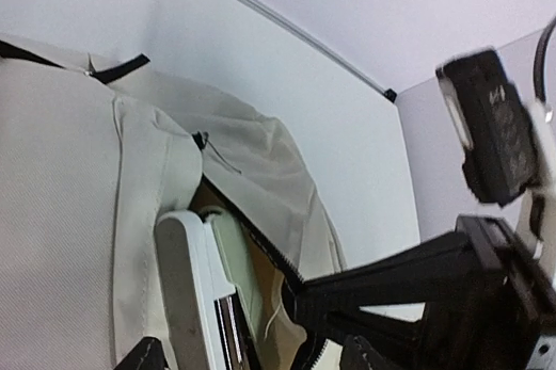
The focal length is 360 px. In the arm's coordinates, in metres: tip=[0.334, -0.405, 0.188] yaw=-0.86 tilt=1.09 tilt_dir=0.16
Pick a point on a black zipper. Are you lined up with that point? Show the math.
Black zipper: pixel (311, 351)
Going straight down, the gripper lands at: (126, 331)
Error right in the image ≈ 0.063 m
Error up in the image ≈ -0.007 m
Image right, in the arm's axes = (cos(yaw), sin(yaw)) = (cos(-0.86), sin(-0.86)) = (0.652, -0.758)
Image up, in the arm's axes = (-sin(yaw), cos(yaw)) = (0.758, 0.652)
Move = error right · image right + error up · image up = 0.063 · (0.652, -0.758) + (-0.007) · (0.758, 0.652) = (0.036, -0.052) m
Goal = tip + move = (0.334, -0.405) + (0.036, -0.052) = (0.370, -0.457) m
Length of the move = √(0.036² + (-0.052)²) = 0.063 m
Lined up (within 0.02 m)? 0.063 ≥ 0.02, so no
